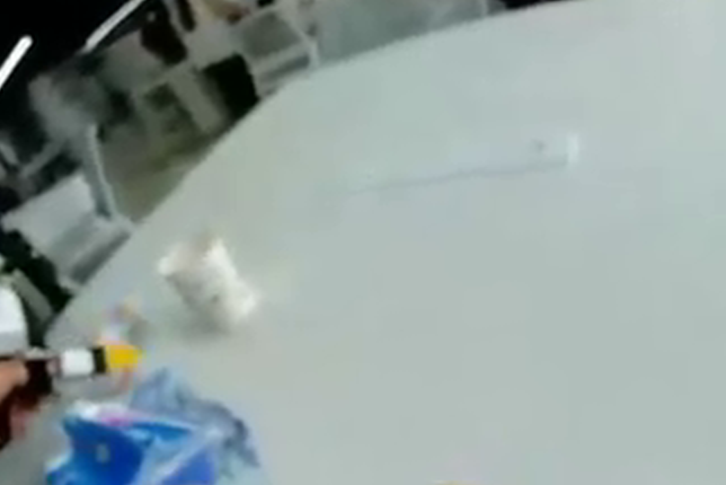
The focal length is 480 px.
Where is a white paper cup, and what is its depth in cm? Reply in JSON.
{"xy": [204, 274], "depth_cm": 41.2}
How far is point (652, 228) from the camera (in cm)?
27.9
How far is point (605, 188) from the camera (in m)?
0.332
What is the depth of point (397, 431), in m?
0.278
